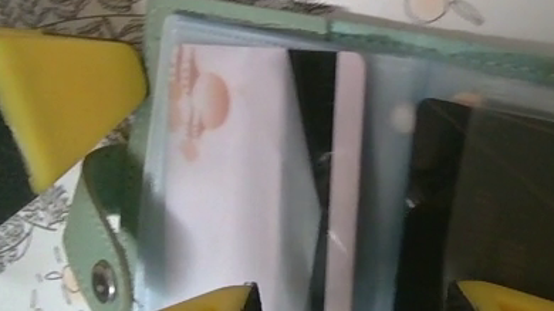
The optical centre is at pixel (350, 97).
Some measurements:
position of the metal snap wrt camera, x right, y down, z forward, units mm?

(-61, 43, 134)

